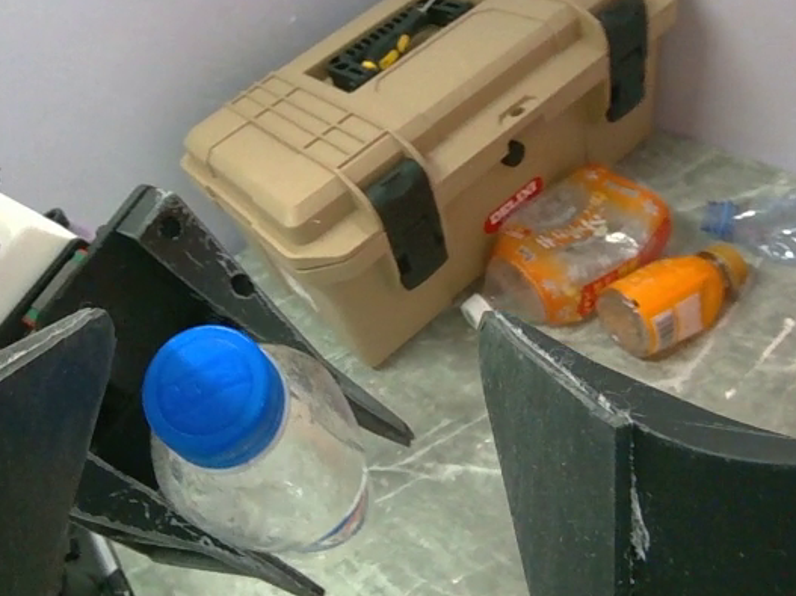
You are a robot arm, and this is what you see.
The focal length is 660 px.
Q: What lateral correction lines the TCP up with the blue-capped bottle at 257,445 in cm? Positive means right.
A: -0.9
Q: how far away is the blue-capped bottle at 257,445 from the camera in this shot
Measure in cm.
A: 15.1
Q: Relative to the gripper, how far over to the left or right is the blue cap at 212,380 in cm? Count right as positive.
A: -1.8
